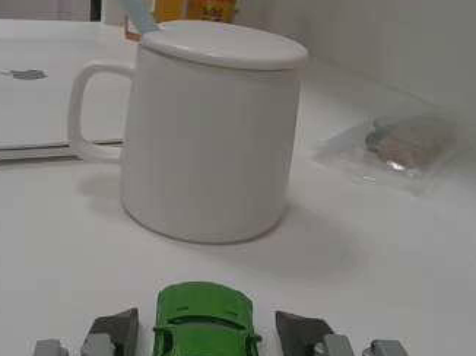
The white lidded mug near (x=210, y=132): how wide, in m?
0.12 metres.
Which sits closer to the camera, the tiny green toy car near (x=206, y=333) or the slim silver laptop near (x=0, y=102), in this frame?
The tiny green toy car.
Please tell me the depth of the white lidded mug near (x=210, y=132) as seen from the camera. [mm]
266 millimetres.
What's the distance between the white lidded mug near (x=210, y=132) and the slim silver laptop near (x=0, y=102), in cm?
22 centimetres.
